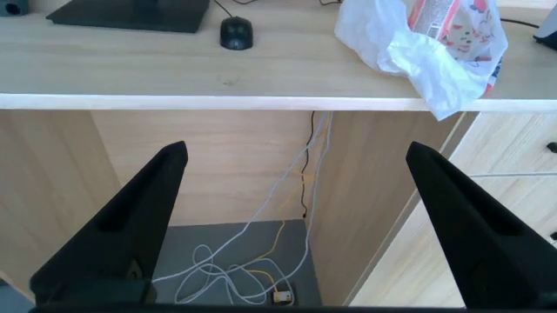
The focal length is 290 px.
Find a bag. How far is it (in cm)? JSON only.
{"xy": [449, 65], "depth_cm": 28.7}
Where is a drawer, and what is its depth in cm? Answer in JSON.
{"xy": [501, 148], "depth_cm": 41.8}
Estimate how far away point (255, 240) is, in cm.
112.2
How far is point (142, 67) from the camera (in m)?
0.34
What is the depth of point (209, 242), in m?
1.11
